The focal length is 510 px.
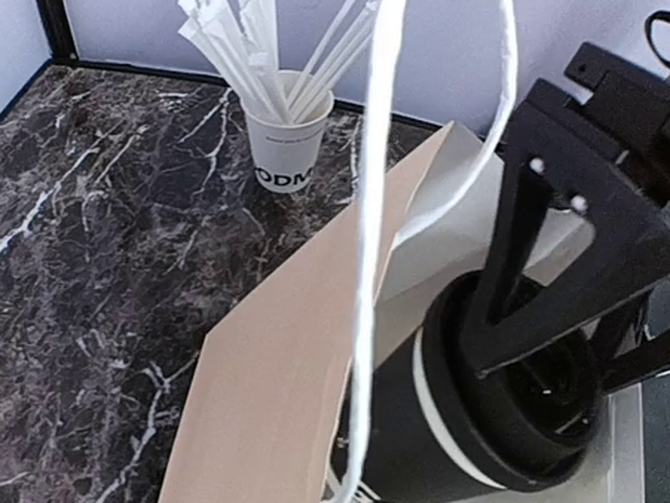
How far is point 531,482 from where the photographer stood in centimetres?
15.4

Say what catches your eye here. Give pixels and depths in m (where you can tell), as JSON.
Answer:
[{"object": "brown paper bag", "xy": [241, 484]}, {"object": "white cup", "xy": [287, 141], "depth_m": 0.472}]

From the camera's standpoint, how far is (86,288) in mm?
459

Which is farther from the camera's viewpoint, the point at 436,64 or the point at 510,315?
the point at 436,64

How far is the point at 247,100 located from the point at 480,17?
0.32 metres

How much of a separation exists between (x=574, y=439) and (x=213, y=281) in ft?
1.25

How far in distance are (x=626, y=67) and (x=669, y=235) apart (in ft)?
0.18

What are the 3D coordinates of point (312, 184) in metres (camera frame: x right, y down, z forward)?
(-0.024, -0.074, 0.559)

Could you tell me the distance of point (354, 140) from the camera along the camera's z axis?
0.61m

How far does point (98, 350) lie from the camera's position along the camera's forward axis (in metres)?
0.42

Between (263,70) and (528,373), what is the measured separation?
293 millimetres

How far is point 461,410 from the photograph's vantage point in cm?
15.5

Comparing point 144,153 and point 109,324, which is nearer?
point 109,324

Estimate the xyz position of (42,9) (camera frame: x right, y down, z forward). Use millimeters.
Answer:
(-434, -378, 627)

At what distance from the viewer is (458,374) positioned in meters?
0.16

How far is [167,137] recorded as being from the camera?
1.906ft

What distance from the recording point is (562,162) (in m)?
0.13

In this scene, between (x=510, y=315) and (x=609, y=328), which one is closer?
(x=510, y=315)
